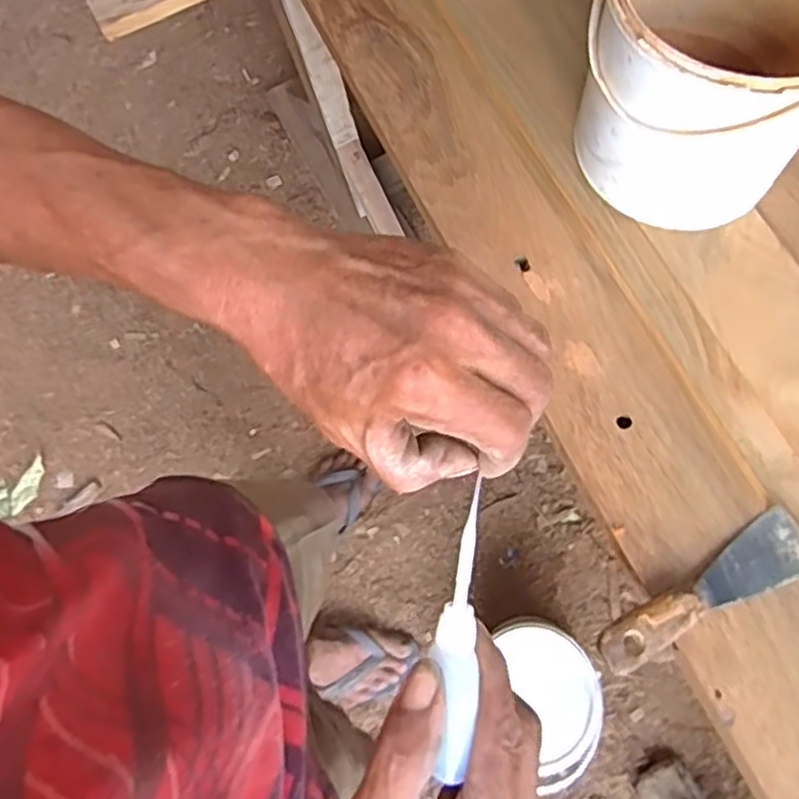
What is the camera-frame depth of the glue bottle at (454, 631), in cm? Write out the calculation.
Opposite edges: (468, 512), (464, 781)
Actual size across the view ≈ 11.5 cm
Size in the image = sqrt((468 - 464)^2 + (781 - 512)^2) = 269 px
Focal length ≈ 720 px
Depth = focal length * actual size / size in the image = 720 * 11.5 / 269 = 30.8 cm
